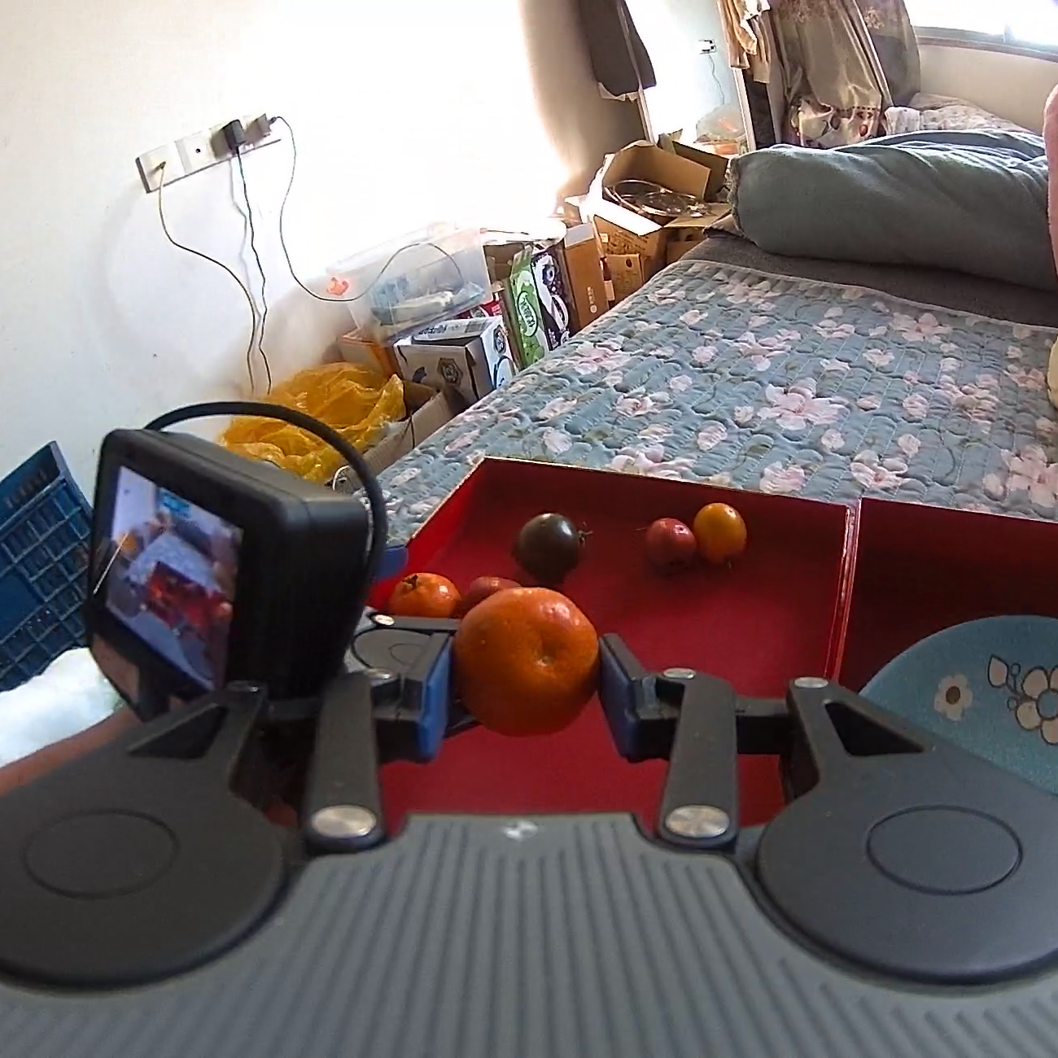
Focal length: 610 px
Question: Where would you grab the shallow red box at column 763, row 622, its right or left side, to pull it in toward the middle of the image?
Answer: left

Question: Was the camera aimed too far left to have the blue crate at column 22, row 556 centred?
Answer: no

